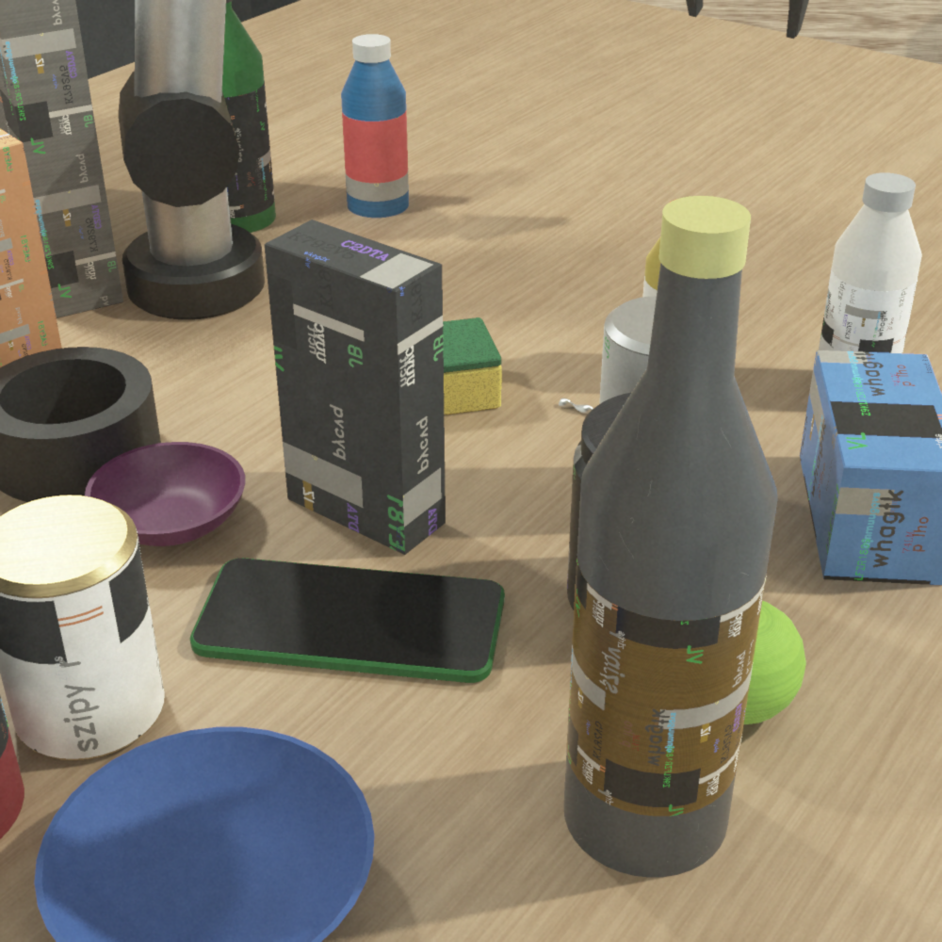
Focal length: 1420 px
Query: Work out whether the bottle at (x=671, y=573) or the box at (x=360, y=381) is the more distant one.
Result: box
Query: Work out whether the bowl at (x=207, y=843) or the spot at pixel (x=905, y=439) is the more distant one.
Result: spot at pixel (x=905, y=439)
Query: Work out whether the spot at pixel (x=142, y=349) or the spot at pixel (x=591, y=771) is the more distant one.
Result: spot at pixel (x=142, y=349)
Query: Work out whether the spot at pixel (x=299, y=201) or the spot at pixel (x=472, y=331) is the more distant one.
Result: spot at pixel (x=299, y=201)
